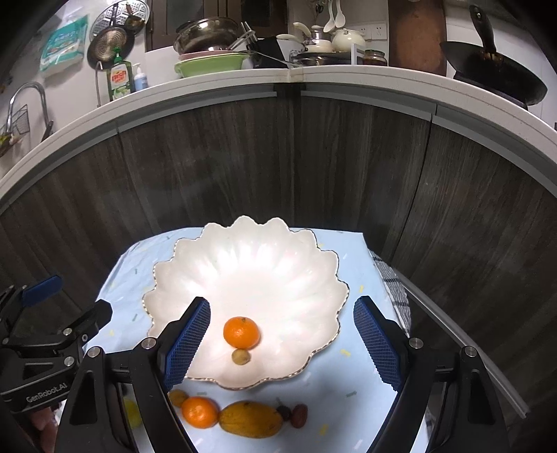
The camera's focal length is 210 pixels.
From the lens, the mango at <251, 419> is about 17.1 cm away.
Pixel <387, 362> has a depth from the camera of 6.8 cm.
Compared with the tangerine at <241, 332>, the checked towel at <393, 289> is farther from the lens by 8.1 cm.
Looking through the camera, the white scalloped bowl at <261, 272> is about 37.1 cm away.
The small yellowish fruit at <241, 356> is at a depth of 23.9 cm.
